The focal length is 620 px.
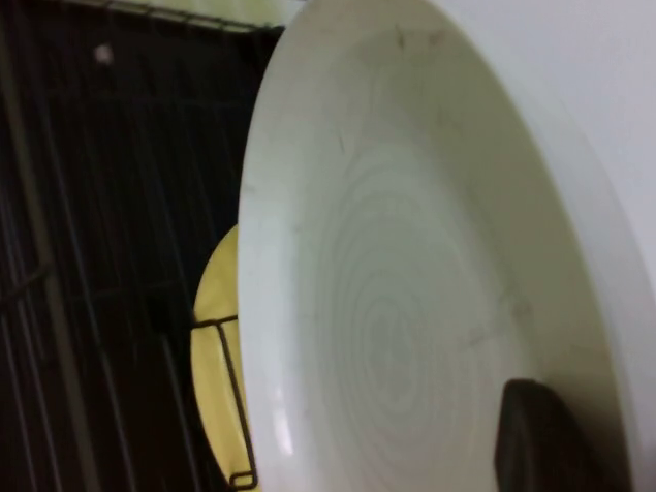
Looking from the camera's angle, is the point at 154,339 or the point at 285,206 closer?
the point at 285,206

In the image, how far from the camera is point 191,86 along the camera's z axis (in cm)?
46.2

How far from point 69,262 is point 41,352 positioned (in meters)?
0.05

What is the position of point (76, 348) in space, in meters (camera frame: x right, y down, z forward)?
(-0.139, 0.057, 0.350)

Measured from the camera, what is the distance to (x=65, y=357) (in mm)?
337

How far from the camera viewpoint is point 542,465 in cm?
8.6

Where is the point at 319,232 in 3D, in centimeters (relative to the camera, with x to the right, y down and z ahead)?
(-0.3, -0.5, 21.3)

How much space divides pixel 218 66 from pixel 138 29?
2.55 inches

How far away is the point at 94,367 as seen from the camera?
35.5 cm

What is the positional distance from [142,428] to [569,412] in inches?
12.27

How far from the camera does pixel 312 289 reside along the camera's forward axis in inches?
8.83

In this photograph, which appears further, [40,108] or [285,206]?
[40,108]

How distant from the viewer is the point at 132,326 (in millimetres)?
378

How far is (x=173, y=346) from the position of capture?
392mm

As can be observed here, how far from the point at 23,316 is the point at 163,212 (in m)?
0.11

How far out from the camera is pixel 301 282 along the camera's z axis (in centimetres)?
22.9

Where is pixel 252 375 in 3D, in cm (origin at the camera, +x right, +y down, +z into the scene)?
(-2.9, 5.0, 24.1)

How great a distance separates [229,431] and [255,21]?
1.055ft

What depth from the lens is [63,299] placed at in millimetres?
352

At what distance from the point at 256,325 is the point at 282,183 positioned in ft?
0.19

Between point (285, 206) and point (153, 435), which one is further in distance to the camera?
point (153, 435)
